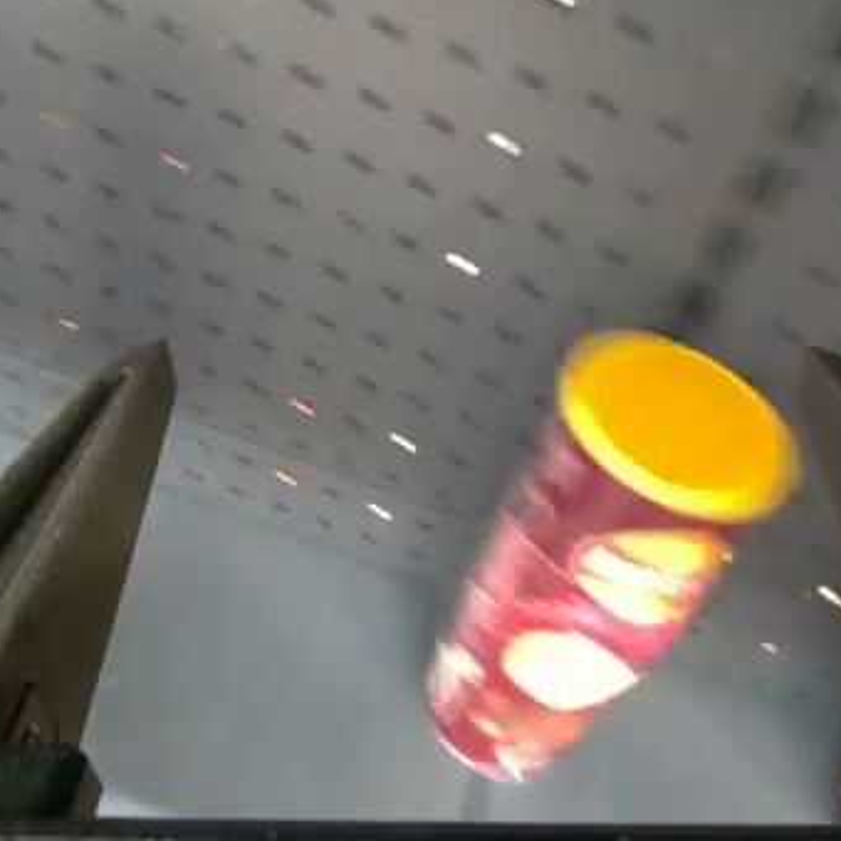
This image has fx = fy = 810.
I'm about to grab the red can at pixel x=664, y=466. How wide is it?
Roughly 7.8 cm
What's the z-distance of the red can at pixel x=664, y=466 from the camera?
Roughly 25.2 cm
